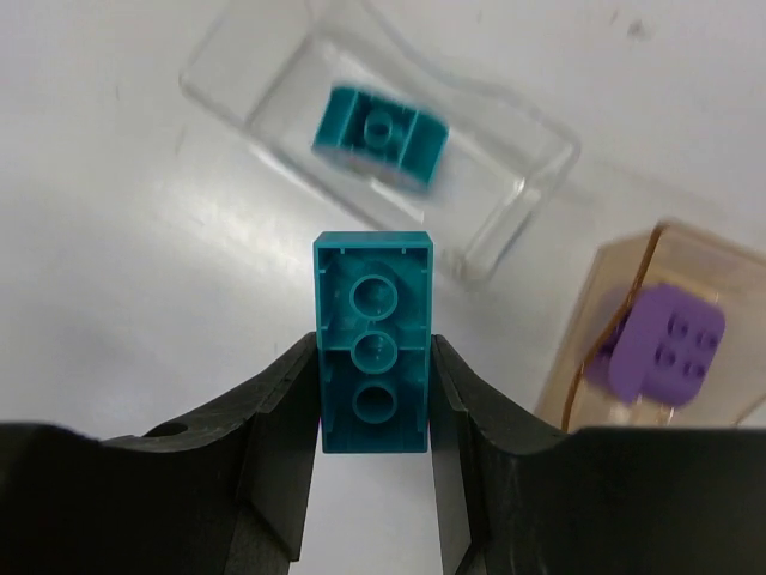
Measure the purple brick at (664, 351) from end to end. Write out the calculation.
Real size ≈ 5.6 cm
Edges: (645, 395), (690, 294)
Size in pixels = √((690 - 645)² + (395 - 294)²) = 111 px
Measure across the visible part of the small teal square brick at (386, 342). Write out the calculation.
Real size ≈ 3.0 cm
Edges: (317, 342), (430, 342)
Size in pixels = 430 - 317 = 113 px
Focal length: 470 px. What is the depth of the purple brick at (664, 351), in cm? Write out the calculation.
Depth = focal length · real size / size in pixels = 470 · 5.6 / 111 = 23.7 cm
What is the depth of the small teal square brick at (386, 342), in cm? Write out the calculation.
Depth = focal length · real size / size in pixels = 470 · 3.0 / 113 = 12.5 cm
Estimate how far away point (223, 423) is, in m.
0.077
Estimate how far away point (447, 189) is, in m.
0.261
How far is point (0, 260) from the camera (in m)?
0.263
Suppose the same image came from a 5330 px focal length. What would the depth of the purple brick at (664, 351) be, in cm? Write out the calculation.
Depth = focal length · real size / size in pixels = 5330 · 5.6 / 111 = 268.9 cm
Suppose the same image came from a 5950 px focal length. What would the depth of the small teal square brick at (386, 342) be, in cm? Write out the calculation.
Depth = focal length · real size / size in pixels = 5950 · 3.0 / 113 = 158.0 cm
